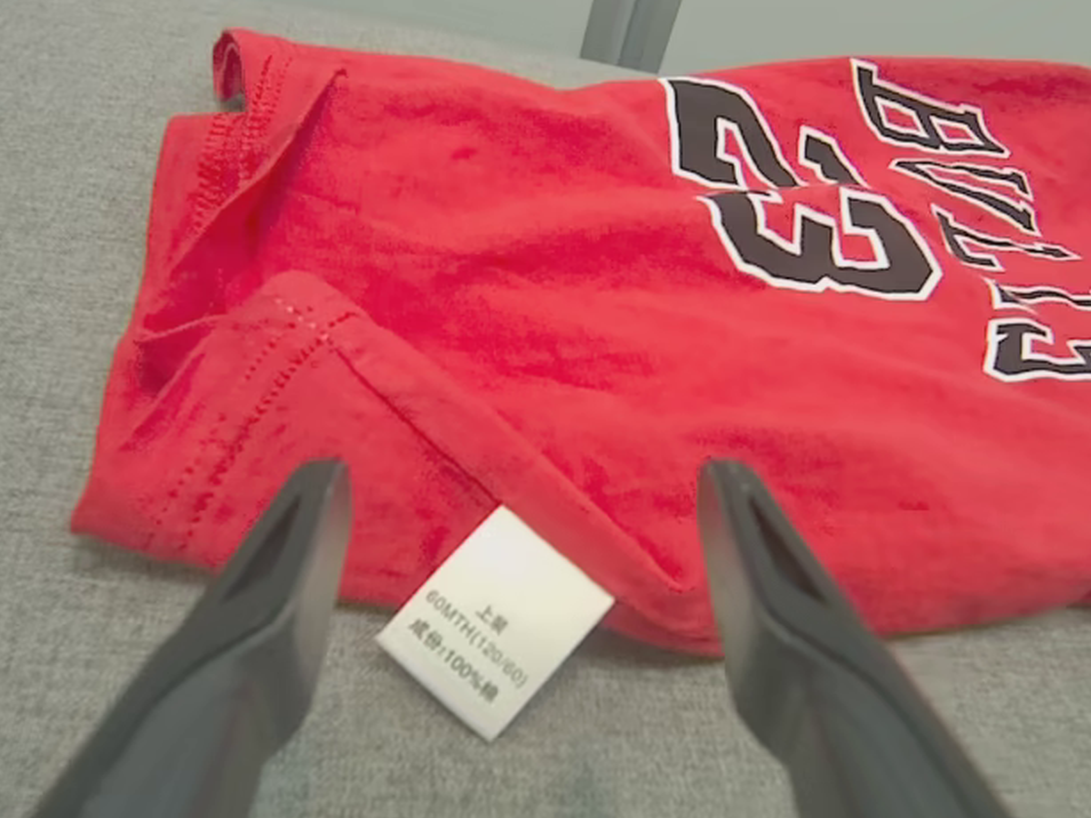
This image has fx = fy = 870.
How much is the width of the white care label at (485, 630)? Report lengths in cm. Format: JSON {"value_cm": 3.1}
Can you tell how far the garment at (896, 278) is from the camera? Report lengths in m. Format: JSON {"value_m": 0.255}
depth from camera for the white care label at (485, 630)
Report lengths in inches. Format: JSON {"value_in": 5.7}
